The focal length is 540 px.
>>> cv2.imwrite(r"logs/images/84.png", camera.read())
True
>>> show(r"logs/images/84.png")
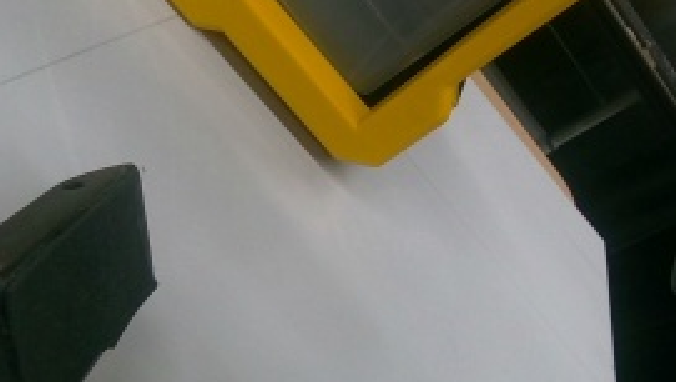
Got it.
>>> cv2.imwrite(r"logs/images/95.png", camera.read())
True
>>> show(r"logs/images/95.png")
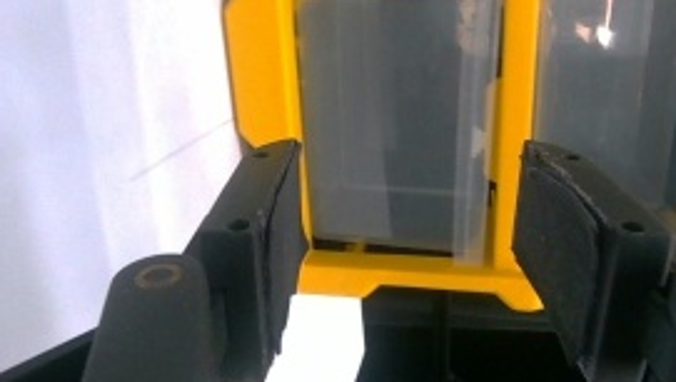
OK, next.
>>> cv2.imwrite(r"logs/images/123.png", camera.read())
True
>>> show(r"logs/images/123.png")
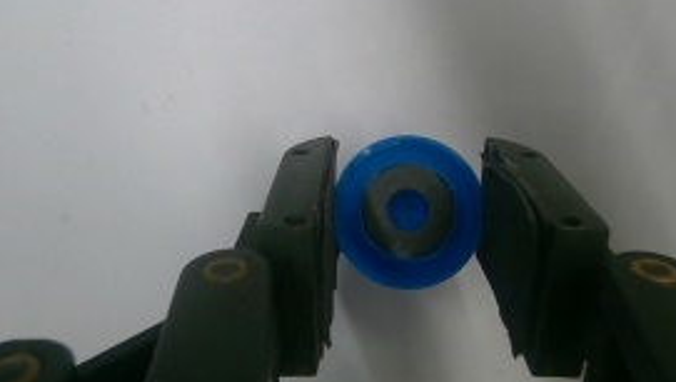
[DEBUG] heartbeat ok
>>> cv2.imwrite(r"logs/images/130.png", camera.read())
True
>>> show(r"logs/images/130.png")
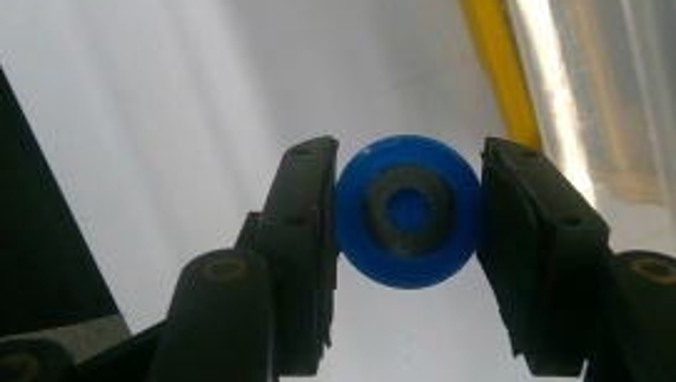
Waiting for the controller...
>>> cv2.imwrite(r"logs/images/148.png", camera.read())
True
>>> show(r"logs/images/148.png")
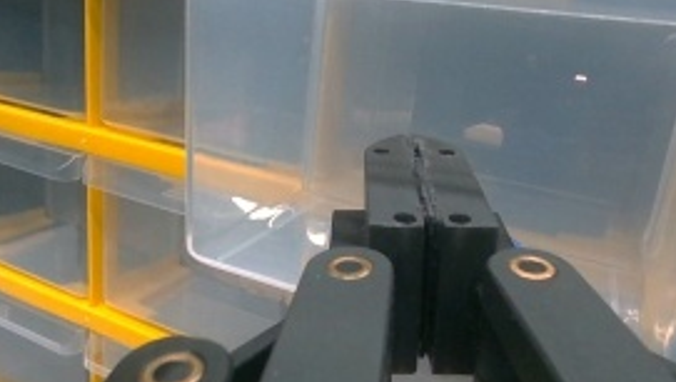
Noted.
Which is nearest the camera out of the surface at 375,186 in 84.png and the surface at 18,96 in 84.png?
The surface at 18,96 in 84.png.
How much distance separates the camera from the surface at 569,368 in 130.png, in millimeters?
82 mm.
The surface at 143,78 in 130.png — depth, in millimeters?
338 mm.
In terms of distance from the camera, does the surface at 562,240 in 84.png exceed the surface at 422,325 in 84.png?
Yes.
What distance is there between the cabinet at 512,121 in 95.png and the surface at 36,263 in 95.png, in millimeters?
161 mm.
